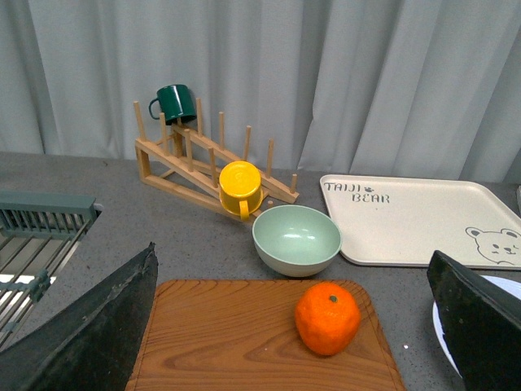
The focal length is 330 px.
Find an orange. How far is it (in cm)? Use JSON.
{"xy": [326, 309], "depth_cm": 35.5}
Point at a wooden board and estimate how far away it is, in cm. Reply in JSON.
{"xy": [217, 334], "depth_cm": 39.6}
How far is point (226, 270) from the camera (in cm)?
50.0
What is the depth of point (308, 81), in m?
0.674
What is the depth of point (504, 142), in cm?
73.9
